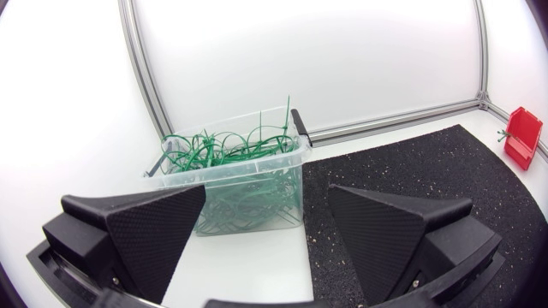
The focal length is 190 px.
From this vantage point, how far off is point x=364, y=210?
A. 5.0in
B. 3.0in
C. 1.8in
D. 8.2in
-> B
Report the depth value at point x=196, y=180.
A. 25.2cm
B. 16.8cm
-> A
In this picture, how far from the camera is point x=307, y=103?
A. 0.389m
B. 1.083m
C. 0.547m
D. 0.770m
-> C
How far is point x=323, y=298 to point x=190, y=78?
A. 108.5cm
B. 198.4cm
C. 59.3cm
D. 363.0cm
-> C
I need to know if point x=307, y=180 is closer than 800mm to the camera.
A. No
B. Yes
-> B
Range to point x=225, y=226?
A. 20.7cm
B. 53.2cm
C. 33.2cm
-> C
